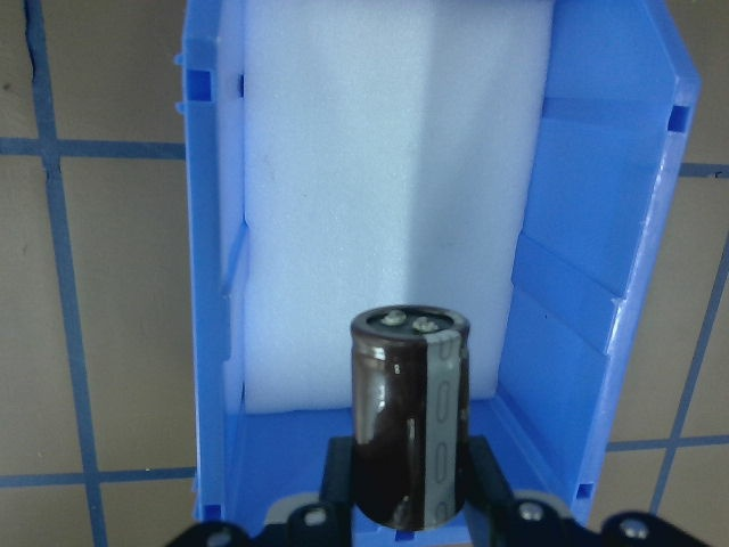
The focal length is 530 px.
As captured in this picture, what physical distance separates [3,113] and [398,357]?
29.9 cm

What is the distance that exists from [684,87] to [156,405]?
0.37 meters

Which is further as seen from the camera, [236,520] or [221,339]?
[236,520]

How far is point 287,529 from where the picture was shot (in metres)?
0.11

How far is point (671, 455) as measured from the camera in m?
0.47

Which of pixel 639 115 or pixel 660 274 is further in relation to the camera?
pixel 660 274

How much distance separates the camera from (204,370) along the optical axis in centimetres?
23.2

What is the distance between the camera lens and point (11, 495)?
0.38m

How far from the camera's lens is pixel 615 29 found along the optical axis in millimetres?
253

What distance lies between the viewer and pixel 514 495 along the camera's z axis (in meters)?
0.12

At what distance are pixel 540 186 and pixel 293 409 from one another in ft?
0.72

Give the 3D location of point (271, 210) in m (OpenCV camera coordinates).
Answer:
(-0.060, -0.036, 0.317)

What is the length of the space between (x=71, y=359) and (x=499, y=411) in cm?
29.5

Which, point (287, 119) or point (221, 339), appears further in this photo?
point (287, 119)

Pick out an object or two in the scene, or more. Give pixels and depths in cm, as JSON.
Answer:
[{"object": "capacitor", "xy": [410, 415], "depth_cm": 13.0}, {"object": "blue bin", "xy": [570, 285], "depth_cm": 29.0}]

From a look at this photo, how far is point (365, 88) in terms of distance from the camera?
30.3 centimetres

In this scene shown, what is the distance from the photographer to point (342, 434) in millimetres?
346

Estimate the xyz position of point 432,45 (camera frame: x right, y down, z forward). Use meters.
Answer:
(0.035, -0.129, 0.302)
